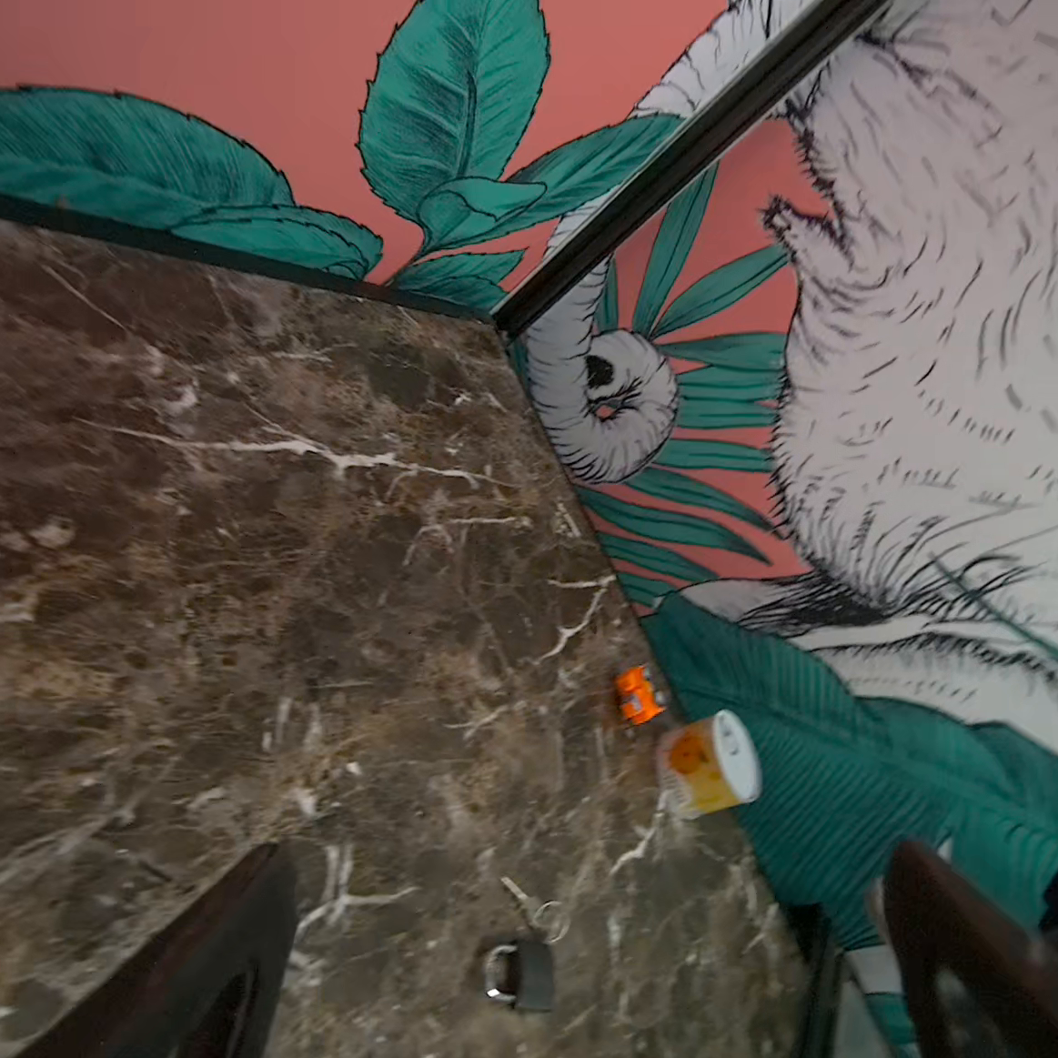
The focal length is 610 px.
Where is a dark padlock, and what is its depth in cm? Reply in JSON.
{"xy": [519, 962], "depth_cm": 35.1}
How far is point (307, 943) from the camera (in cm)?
28.4
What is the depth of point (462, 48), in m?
0.428
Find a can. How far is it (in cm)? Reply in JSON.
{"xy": [707, 760], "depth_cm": 53.1}
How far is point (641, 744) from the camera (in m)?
0.557
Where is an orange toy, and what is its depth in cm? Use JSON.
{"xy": [640, 696], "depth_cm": 54.6}
